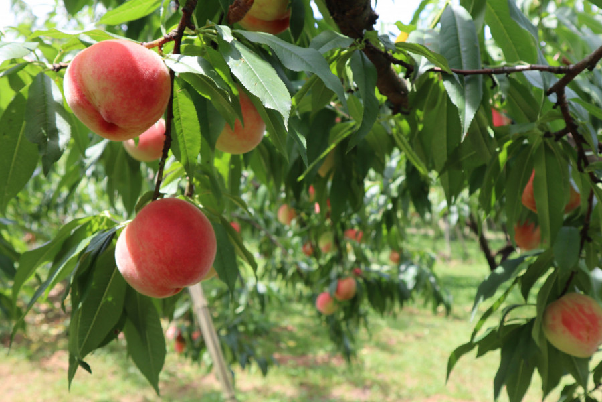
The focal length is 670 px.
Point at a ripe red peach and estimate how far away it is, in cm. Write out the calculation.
Pixel: (118, 88)
Edges: (64, 80), (168, 96)
Size in pixels = sqrt((168 - 64)^2 + (96 - 80)^2) = 105 px
True size: about 8.4 cm
Depth = focal length * true size / size in pixels = 670 * 8.4 / 105 = 53.6 cm
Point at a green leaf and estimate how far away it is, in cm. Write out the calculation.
Pixel: (461, 59)
Edges: (454, 5), (465, 134)
Size in pixels = sqrt((465 - 454)^2 + (134 - 5)^2) = 129 px
True size: about 12.3 cm
Depth = focal length * true size / size in pixels = 670 * 12.3 / 129 = 63.9 cm
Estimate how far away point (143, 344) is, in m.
0.665
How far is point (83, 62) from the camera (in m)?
0.528
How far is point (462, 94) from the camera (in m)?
0.593
